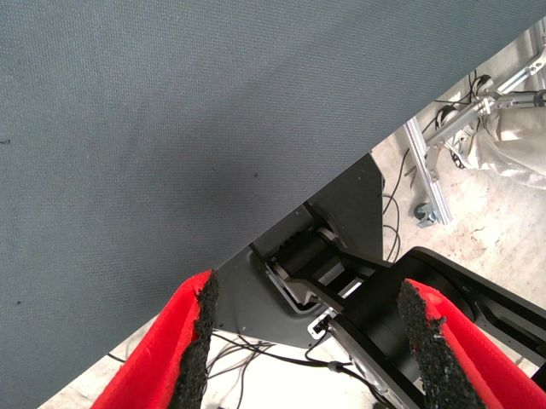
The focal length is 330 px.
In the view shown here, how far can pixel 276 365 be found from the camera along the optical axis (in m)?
1.317

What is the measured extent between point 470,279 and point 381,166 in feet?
3.051

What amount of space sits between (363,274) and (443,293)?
0.779 feet

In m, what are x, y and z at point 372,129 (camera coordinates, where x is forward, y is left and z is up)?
(0.177, -0.050, 0.042)

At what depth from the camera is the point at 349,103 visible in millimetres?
168

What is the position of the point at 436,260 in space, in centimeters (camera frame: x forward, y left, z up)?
(45.1, -21.5, -7.2)

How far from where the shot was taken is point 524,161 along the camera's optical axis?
3.799ft

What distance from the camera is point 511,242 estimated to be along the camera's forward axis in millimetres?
1734

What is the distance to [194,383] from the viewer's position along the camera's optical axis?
74mm

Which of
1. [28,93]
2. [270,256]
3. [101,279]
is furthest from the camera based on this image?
[270,256]

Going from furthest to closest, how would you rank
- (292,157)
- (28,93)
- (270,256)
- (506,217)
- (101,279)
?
(506,217) > (270,256) > (292,157) > (101,279) > (28,93)

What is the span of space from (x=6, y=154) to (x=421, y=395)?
1.278 ft

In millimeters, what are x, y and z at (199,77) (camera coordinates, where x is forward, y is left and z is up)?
(138, 33, 55)

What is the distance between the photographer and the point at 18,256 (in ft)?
0.422

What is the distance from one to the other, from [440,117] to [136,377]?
1481 millimetres

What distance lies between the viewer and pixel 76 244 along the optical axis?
13.5 cm

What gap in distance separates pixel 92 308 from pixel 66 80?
0.094 meters

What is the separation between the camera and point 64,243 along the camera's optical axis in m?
0.133

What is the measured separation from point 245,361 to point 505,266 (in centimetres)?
146.3

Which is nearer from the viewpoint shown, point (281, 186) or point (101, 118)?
point (101, 118)

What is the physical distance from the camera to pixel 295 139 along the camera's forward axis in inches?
6.36

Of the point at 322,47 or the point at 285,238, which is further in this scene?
the point at 285,238

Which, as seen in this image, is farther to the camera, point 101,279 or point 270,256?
point 270,256
